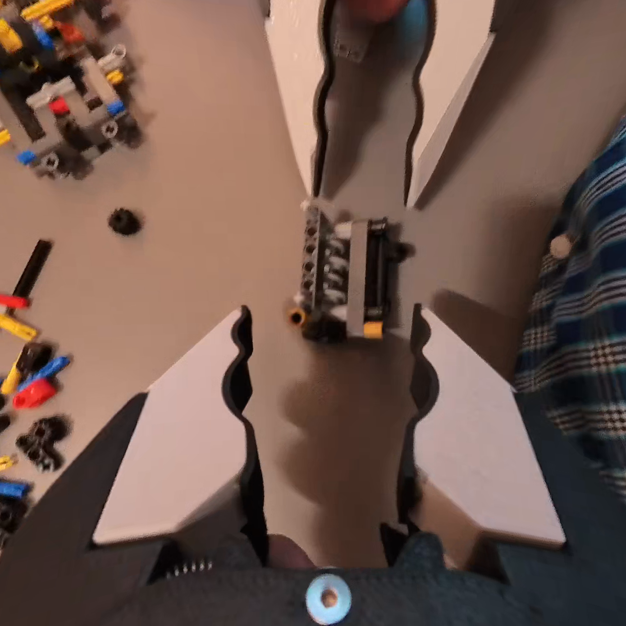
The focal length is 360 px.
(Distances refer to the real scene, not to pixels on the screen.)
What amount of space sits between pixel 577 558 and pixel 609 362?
8.1cm

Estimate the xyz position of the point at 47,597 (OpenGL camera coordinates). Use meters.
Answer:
(-0.038, -0.042, -0.051)

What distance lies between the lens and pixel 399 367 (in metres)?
0.17

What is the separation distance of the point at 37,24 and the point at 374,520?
277 millimetres

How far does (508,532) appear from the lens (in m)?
0.06

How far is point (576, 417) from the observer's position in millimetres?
119

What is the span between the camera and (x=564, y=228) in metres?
0.17

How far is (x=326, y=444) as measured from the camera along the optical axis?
6.54 inches

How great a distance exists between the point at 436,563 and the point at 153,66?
25.7cm

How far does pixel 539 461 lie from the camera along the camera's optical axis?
0.221 feet

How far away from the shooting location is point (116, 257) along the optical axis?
0.629ft

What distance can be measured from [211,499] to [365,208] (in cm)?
16.1

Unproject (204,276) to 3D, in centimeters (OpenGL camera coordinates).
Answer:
(-5.3, 1.7, -18.8)

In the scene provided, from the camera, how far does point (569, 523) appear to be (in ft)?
0.18

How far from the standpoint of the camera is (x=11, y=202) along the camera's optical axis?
20.1cm

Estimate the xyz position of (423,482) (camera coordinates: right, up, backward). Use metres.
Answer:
(0.021, -0.033, -0.065)
